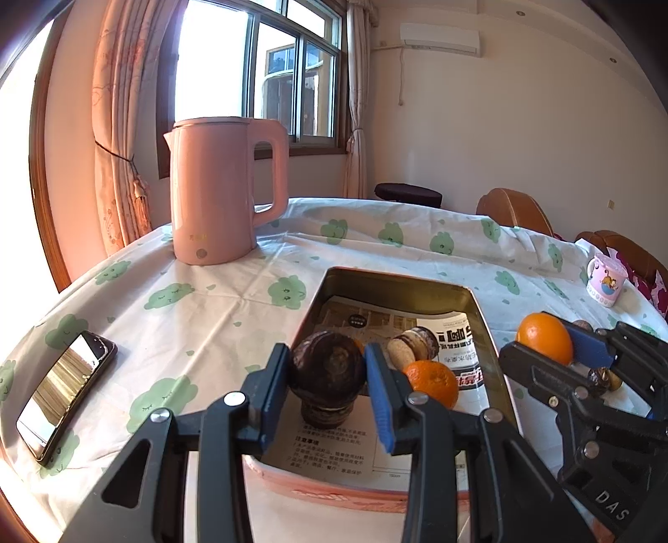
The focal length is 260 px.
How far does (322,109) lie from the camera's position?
185.0 cm

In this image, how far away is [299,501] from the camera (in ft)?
0.34

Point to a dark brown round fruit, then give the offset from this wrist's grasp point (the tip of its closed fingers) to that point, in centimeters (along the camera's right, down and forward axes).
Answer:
[328,359], offset (0.1, -0.3, -2.2)

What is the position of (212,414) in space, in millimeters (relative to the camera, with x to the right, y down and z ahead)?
(-35, 40, 66)

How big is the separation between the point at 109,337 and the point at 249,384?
23.5cm

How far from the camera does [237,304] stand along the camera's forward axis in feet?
0.86

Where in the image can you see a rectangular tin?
(480, 309)

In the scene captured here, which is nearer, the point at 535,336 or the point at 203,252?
the point at 535,336

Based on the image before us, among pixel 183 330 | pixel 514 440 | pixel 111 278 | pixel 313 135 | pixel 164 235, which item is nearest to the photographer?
pixel 514 440

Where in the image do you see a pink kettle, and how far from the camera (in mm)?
(221, 192), 312 mm

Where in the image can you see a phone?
[67,393]

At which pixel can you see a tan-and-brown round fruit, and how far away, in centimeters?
(413, 345), 17.9 centimeters

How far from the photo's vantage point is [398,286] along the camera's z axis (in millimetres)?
247

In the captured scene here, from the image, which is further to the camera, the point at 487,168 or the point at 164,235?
the point at 487,168

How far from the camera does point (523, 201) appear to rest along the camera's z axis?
1117mm

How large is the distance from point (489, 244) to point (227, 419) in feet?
1.57

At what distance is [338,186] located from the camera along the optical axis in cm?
219.3

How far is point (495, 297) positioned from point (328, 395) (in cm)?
30.4

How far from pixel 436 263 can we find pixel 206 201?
0.35 meters

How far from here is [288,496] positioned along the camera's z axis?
4.21 inches

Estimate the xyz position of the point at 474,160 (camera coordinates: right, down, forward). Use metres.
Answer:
(1.397, -1.181, 1.902)

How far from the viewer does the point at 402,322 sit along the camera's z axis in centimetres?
24.8
